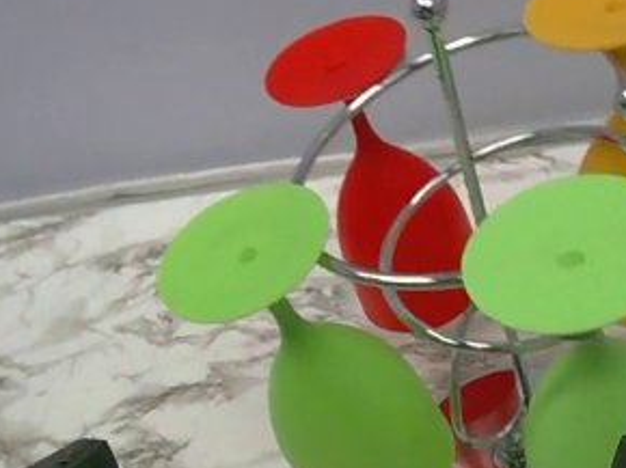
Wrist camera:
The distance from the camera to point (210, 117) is 32.6in.
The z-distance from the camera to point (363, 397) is 15.0in.
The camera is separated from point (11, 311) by 31.6in.
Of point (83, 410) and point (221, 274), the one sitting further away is point (83, 410).
